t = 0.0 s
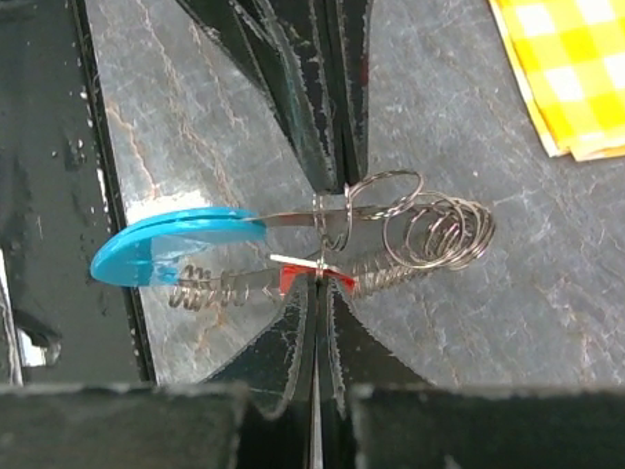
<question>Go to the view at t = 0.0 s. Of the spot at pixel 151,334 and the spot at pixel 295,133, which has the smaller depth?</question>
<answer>Closer: the spot at pixel 295,133</answer>
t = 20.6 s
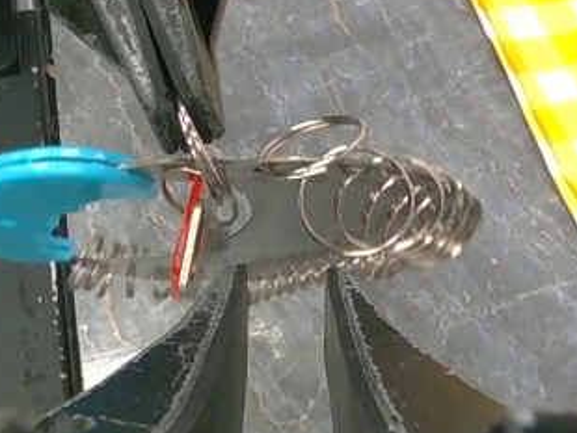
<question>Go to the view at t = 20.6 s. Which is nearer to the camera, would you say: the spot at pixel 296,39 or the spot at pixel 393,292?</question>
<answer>The spot at pixel 393,292 sits closer.</answer>
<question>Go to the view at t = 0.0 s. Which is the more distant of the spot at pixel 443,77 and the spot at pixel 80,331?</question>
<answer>I think the spot at pixel 443,77.</answer>
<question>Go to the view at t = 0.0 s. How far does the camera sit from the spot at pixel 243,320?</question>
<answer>Looks like 31.3 centimetres.</answer>
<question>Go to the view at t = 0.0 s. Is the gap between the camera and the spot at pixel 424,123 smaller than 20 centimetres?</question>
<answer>no</answer>
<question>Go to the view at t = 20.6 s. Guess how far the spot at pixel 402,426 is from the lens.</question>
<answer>Around 7.6 centimetres.</answer>
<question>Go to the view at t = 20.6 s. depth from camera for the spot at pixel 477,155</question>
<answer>Close to 41.3 centimetres.</answer>
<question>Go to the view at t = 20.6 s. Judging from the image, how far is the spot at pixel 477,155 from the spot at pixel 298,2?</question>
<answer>roughly 15.2 centimetres</answer>
